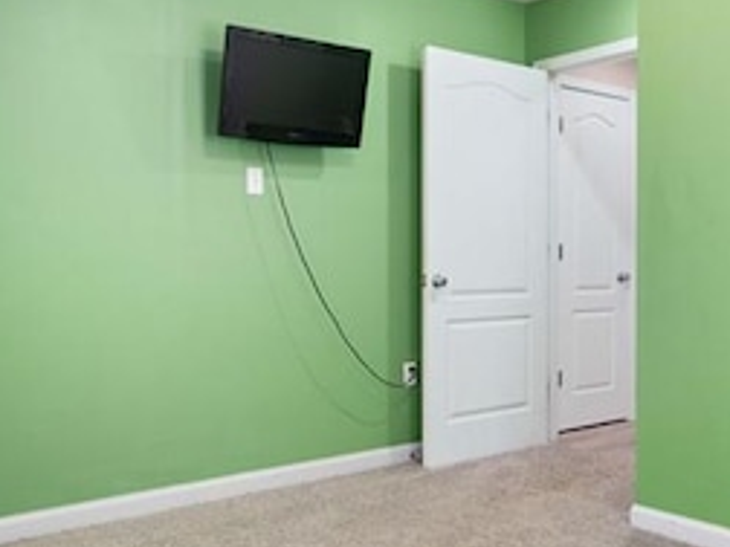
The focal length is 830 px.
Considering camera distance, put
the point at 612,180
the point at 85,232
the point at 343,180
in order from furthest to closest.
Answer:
the point at 612,180 > the point at 343,180 > the point at 85,232

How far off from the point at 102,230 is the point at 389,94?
5.09 ft

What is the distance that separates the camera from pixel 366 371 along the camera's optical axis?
4158 millimetres

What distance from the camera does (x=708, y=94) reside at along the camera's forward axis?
2.82 meters

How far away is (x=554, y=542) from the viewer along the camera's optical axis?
298 cm

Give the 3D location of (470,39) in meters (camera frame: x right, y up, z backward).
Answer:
(0.61, 1.30, -4.50)

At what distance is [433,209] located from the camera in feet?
13.4

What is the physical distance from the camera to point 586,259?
15.8ft

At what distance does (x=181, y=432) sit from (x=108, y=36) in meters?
1.64

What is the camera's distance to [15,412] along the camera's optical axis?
10.9 ft

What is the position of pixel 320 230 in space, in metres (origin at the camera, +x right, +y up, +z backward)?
(-0.18, 0.21, -4.03)

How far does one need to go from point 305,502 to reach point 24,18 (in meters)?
2.19

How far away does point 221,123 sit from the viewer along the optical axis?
3612 millimetres

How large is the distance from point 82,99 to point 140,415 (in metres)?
1.28

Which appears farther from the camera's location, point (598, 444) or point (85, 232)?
point (598, 444)

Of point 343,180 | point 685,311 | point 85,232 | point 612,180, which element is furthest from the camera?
point 612,180

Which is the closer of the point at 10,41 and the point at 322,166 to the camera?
the point at 10,41

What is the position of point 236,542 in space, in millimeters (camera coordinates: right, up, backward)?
(-442, -982, -3162)

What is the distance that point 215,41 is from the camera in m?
3.72

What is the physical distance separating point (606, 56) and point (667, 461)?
224 cm

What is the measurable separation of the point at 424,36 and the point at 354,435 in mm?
2084

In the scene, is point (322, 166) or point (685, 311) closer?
point (685, 311)

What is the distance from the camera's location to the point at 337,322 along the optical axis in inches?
161
